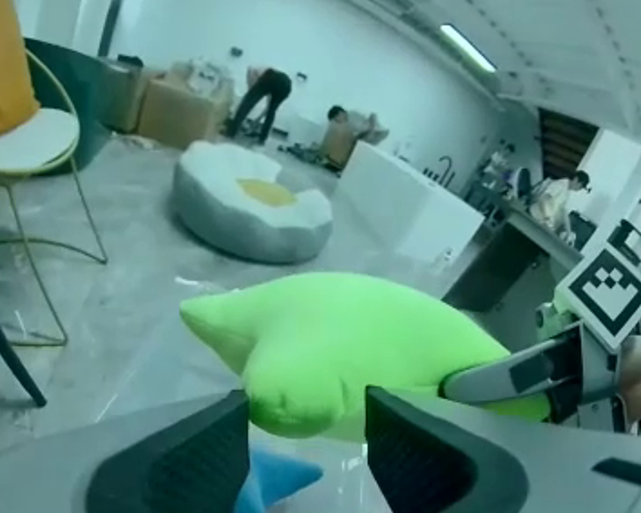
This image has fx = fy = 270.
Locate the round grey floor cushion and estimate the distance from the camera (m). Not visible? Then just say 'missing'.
(252,193), 1.27 m
